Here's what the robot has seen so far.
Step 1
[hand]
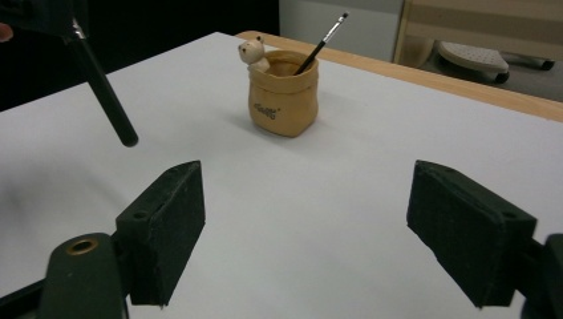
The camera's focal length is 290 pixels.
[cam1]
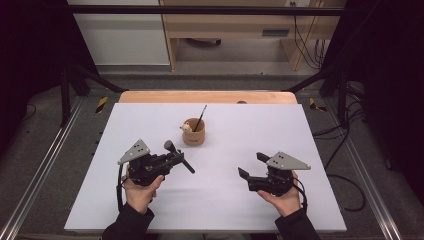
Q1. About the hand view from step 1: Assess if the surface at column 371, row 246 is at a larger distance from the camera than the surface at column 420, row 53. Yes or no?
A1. no

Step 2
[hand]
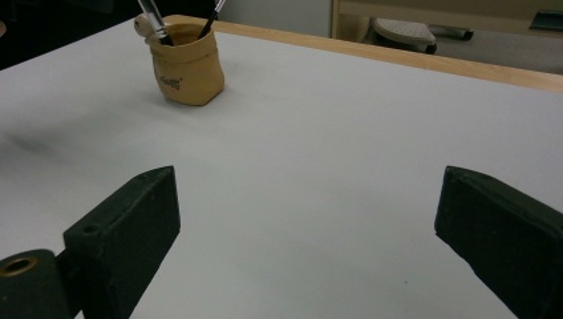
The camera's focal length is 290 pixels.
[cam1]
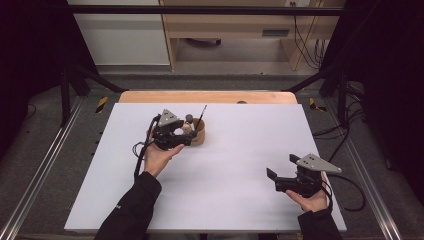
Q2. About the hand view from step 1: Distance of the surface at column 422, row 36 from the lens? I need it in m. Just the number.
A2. 1.355

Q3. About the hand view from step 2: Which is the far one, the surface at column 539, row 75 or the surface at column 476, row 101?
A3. surface at column 539, row 75

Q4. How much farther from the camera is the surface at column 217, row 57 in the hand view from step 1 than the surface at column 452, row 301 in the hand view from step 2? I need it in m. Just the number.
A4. 0.361

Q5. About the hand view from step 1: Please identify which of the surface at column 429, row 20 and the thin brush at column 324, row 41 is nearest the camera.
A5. thin brush at column 324, row 41

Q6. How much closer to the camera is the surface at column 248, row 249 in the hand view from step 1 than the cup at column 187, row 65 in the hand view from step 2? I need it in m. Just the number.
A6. 0.089

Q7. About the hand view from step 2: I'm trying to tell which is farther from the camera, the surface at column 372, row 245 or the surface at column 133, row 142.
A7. surface at column 133, row 142

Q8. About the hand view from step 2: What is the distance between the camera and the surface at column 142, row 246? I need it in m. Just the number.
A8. 0.071

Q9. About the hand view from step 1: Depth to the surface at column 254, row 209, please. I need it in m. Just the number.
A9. 0.263

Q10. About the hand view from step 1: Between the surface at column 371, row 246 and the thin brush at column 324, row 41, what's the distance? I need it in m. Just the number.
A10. 0.211

